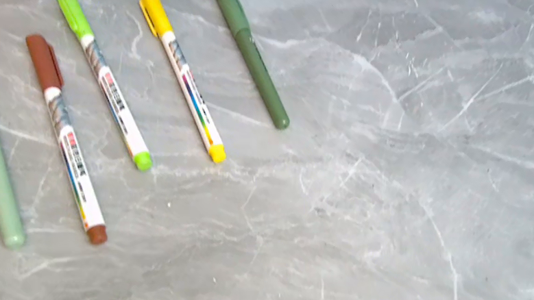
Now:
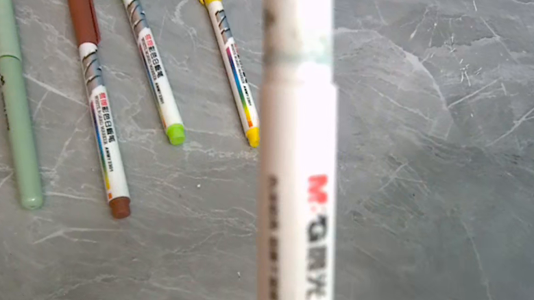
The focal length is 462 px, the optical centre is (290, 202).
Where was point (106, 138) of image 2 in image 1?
[77, 173]
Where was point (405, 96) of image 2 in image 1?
[356, 95]
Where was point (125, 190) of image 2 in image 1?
[100, 218]
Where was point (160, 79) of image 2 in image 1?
[122, 111]
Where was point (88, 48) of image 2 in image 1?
[52, 92]
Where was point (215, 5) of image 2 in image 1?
[168, 36]
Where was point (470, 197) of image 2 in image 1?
[427, 181]
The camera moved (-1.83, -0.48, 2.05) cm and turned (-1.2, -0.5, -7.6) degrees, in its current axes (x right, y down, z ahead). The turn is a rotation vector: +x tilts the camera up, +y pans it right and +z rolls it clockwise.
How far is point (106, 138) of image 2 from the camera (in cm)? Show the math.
Same point in image 1: (77, 173)
Lens distortion: small
Without the rotation = (77, 173) rotated by (1.2, 0.5, 7.6) degrees = (88, 136)
Disparity in x = 88 - 106 = -18 px
Pixels from centre = 88 - 290 = -202 px
Depth = (focal length * move right - pixels from centre * move ahead) / disparity = (462 * (-1.83) - (-202) * 2.05) / (-18) = (-845.46 - (-414.1)) / (-18) = -431.36 / (-18) = 24.0 cm
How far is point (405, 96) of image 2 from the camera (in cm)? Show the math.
Same point in image 1: (356, 95)
Lens distortion: small, but non-square pixels can throw off triangulation
Depth by eye ≈ 33.4 cm
